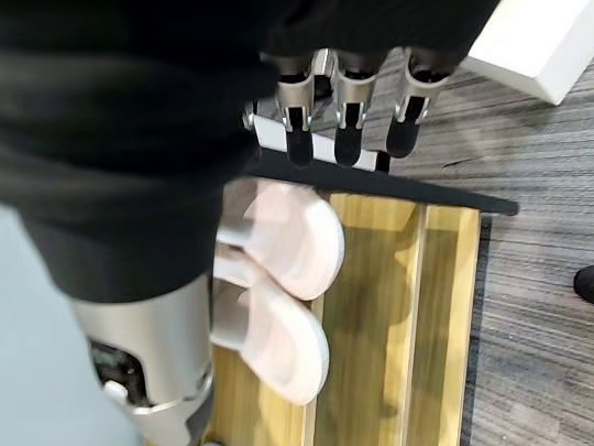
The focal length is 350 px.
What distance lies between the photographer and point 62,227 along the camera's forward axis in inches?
1.86

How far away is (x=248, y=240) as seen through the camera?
1.122ft

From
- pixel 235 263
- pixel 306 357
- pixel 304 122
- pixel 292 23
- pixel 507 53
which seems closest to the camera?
pixel 292 23

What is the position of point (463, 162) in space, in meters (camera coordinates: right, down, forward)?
(0.310, -0.113, 0.660)

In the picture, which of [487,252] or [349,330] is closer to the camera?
[349,330]

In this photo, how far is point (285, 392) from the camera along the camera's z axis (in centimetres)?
28.5

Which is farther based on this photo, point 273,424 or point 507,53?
point 507,53

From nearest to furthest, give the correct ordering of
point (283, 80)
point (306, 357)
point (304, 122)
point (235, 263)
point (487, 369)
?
point (283, 80)
point (304, 122)
point (306, 357)
point (235, 263)
point (487, 369)

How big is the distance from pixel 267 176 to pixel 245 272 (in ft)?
0.416

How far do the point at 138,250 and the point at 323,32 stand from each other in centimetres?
5.5

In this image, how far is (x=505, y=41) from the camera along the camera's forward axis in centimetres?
49.0

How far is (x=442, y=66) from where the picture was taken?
0.116 m

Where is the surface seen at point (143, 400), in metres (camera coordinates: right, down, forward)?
(-0.027, 0.031, 0.059)

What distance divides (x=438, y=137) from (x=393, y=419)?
1.694ft

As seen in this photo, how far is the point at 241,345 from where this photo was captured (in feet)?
1.107

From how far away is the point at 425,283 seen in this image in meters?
0.602

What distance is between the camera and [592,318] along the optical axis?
1.693ft

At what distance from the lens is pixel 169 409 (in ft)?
0.207

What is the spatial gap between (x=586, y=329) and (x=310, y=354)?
487 millimetres

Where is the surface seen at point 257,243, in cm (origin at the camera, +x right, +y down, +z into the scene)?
(-3.8, 2.0, 33.5)

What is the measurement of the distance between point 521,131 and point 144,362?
0.692 meters

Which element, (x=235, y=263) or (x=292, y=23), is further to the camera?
(x=235, y=263)

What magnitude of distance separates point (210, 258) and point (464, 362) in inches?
24.33
